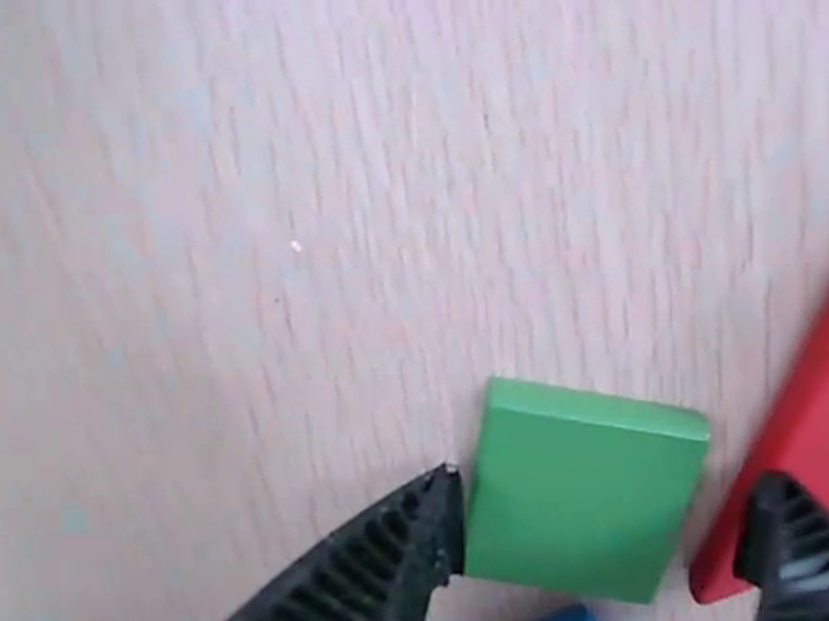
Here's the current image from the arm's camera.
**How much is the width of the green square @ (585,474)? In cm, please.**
about 3.5 cm

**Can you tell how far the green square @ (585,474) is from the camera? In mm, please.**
about 123 mm

